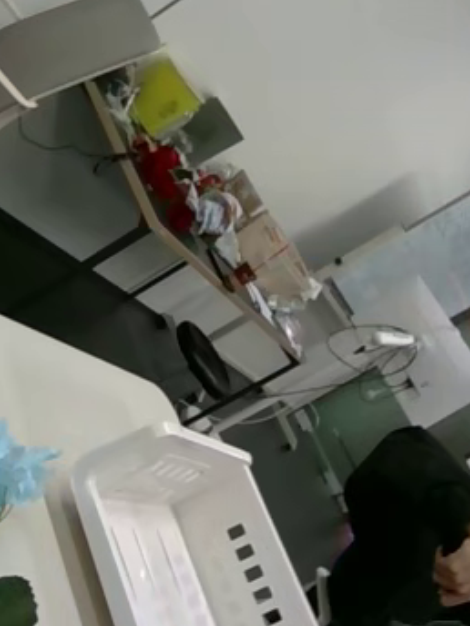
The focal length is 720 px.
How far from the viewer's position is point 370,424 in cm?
511.8

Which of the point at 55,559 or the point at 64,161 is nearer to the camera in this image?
the point at 55,559

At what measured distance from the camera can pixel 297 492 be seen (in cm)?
476.3

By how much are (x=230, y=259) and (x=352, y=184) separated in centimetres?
131.5

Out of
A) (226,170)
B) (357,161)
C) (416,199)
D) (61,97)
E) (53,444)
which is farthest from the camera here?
(416,199)

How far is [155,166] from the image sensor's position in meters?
2.086

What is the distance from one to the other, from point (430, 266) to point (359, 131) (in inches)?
46.91

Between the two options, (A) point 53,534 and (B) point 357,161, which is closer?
(A) point 53,534

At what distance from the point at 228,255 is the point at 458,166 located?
195.5cm

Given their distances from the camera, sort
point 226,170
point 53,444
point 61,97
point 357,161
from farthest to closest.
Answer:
point 357,161 > point 226,170 > point 61,97 > point 53,444

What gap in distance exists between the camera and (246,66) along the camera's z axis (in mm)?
2668

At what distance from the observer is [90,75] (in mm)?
1476

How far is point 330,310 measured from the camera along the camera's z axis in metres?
4.214

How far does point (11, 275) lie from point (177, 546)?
77.36 inches

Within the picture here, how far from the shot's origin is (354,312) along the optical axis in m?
4.224

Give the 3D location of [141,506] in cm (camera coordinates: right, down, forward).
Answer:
(-10.6, 21.7, 80.4)

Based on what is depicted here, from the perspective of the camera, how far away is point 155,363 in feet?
11.986

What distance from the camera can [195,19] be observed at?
2.382 meters

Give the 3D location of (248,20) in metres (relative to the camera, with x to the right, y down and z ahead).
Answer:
(0.048, -1.035, 2.492)

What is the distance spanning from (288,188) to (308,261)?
0.757 meters

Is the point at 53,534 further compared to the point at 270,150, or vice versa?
the point at 270,150

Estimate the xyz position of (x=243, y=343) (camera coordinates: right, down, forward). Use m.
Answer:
(0.045, 0.179, 4.390)

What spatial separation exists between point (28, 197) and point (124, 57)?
4.623ft
